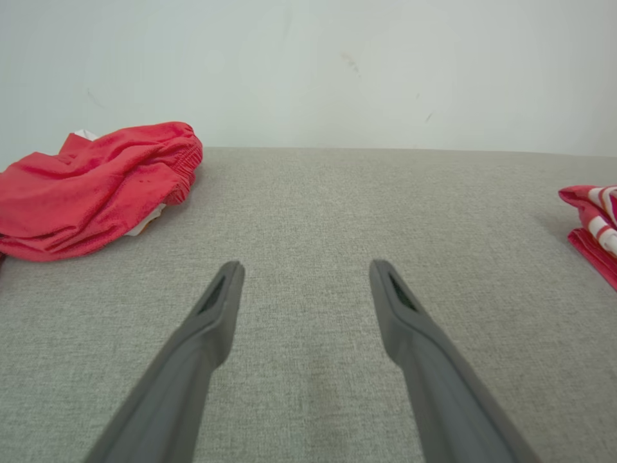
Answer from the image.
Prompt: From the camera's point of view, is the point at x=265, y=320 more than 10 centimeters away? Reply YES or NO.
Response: YES

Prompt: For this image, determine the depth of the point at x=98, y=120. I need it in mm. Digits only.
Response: 535

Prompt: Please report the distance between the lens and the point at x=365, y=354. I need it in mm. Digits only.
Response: 166

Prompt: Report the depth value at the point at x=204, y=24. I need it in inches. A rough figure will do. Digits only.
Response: 19

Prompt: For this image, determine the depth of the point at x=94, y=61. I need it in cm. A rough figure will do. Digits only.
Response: 49

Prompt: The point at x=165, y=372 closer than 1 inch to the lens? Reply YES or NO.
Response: NO

